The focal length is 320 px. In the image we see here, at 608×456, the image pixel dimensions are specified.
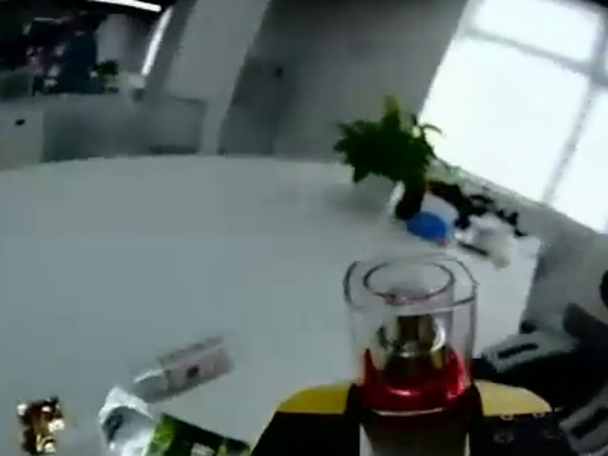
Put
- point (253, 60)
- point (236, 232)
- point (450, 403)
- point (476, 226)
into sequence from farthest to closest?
point (253, 60) → point (476, 226) → point (236, 232) → point (450, 403)

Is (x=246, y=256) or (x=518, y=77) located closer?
(x=246, y=256)

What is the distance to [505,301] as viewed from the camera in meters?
0.638

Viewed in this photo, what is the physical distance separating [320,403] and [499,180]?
2306mm

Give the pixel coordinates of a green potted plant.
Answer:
(392, 153)

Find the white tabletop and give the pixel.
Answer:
[113,252]

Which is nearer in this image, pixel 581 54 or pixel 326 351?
pixel 326 351

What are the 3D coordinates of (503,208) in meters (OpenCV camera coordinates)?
(0.955, -0.108, 1.351)

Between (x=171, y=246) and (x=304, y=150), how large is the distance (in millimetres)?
2503

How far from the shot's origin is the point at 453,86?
2039 millimetres

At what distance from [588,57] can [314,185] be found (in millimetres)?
2096

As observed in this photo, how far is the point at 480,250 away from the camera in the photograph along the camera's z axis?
93.2 cm

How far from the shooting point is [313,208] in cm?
93.1

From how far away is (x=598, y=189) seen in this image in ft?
4.812

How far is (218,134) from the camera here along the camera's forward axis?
2968 millimetres

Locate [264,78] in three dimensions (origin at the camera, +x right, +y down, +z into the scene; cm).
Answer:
(-50.0, -152.9, 312.9)

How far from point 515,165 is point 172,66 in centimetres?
268.8

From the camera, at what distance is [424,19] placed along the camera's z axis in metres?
2.089

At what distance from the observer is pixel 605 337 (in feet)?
0.339

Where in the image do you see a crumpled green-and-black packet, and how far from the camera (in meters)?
(166, 443), 0.233 meters
